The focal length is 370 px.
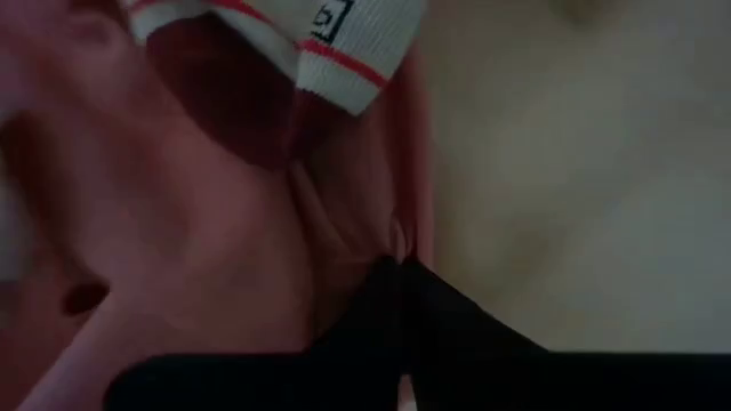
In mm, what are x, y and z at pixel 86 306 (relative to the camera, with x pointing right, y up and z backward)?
(-95, -33, -123)

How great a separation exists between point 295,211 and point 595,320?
96 millimetres

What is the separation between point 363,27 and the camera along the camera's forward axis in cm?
8.9

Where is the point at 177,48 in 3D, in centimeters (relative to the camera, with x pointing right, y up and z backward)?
(-5.5, 4.7, -10.7)

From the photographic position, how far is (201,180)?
0.372 ft

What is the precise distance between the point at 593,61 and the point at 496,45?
1.09 inches

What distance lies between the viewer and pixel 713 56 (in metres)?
0.10

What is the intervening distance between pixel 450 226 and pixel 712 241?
0.08 m

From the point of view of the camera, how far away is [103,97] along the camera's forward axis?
0.11m

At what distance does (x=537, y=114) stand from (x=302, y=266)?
0.269 feet

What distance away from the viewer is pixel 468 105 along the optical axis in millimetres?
105

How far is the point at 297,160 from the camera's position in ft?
0.36

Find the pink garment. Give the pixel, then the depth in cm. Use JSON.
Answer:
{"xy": [342, 233], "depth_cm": 11.2}

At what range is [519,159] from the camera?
106 millimetres

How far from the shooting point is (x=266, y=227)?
111 millimetres
